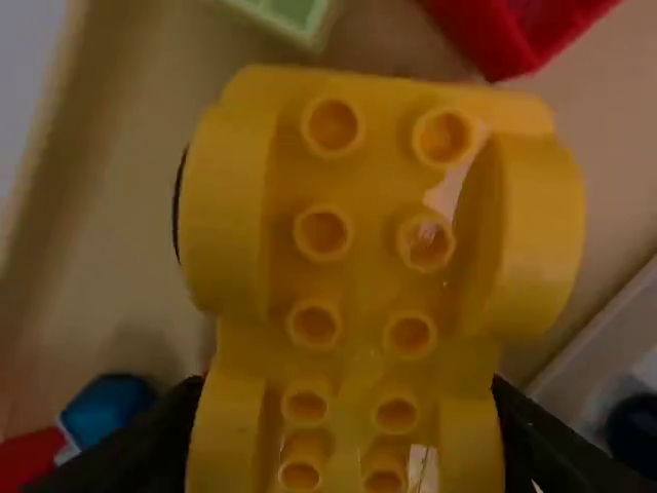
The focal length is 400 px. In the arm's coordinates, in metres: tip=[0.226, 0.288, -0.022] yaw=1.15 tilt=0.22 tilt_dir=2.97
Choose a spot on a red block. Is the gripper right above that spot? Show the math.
Red block: at (504, 36)
Where the gripper would land: (339, 395)
Gap right in the picture ≈ 0.025 m
Gap up in the picture ≈ 0.072 m
Picture right, in the arm's axes = (cos(yaw), sin(yaw)) = (cos(1.15), sin(1.15)) = (0.408, 0.913)
Picture up, in the arm's axes = (-sin(yaw), cos(yaw)) = (-0.913, 0.408)
Move = gap right * picture right + gap up * picture up = 0.025 * (0.408, 0.913) + 0.072 * (-0.913, 0.408) = (-0.056, 0.052) m
New position = tip + move = (0.226, 0.288) + (-0.056, 0.052) = (0.170, 0.340) m
Length of the move = sqrt((-0.056)^2 + 0.052^2) = 0.076 m
Lined up (within 0.02 m)? 0.076 >= 0.02, so no
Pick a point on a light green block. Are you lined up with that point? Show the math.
Light green block: at (293, 16)
Where the gripper would land: (339, 395)
Gap right in the picture ≈ -0.005 m
Gap up in the picture ≈ 0.075 m
Picture right, in the arm's axes = (cos(yaw), sin(yaw)) = (cos(1.15), sin(1.15)) = (0.408, 0.913)
Picture up, in the arm's axes = (-sin(yaw), cos(yaw)) = (-0.913, 0.408)
Move = gap right * picture right + gap up * picture up = -0.005 * (0.408, 0.913) + 0.075 * (-0.913, 0.408) = (-0.071, 0.026) m
New position = tip + move = (0.226, 0.288) + (-0.071, 0.026) = (0.155, 0.314) m
Length of the move = sqrt((-0.071)^2 + 0.026^2) = 0.076 m
Lined up (within 0.02 m)? 0.076 >= 0.02, so no
